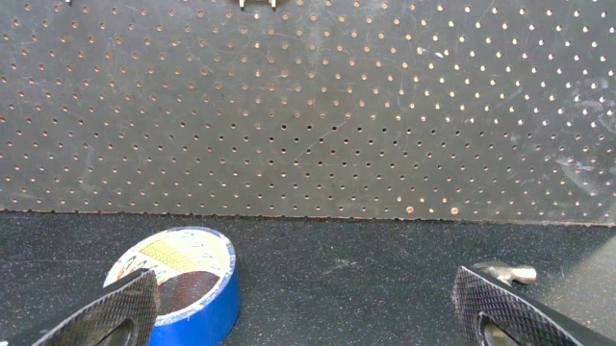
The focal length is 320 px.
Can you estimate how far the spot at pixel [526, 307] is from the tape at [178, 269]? Roughly 27 centimetres
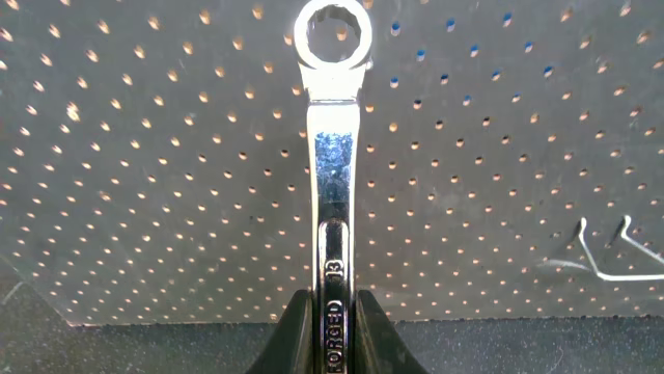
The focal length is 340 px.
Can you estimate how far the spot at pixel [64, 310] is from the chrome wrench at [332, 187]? Roughly 36 centimetres
